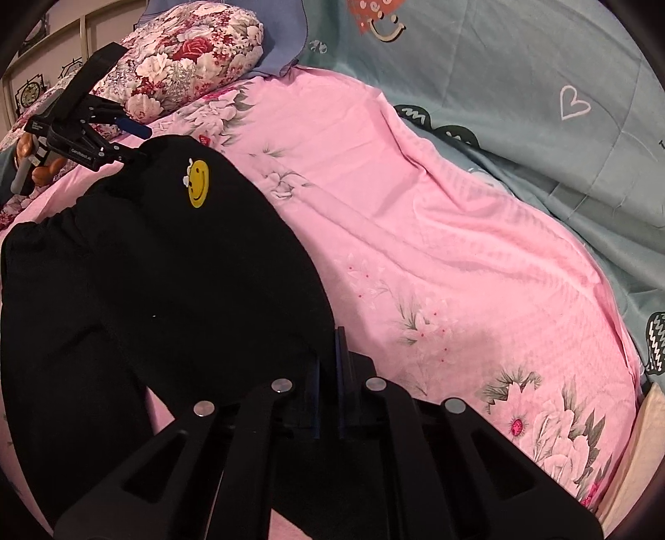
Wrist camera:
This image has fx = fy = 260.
| measured depth of the spot at pixel [414, 212] | 9.1 in |
| the spot at pixel [518, 104] z-depth | 7.9 in |
| nearer to lens (the spot at pixel [410, 183] / the spot at pixel [184, 107]) | the spot at pixel [410, 183] |
| distance from camera to the spot at pixel [171, 82] | 11.5 in |
| nearer to lens (the spot at pixel [344, 410] / the spot at pixel [209, 295]) | the spot at pixel [344, 410] |
| the spot at pixel [518, 104] distance from the spot at pixel [171, 82] | 21.1 in |
| direct distance the spot at pixel [410, 183]–the spot at pixel [184, 107] | 15.9 in |
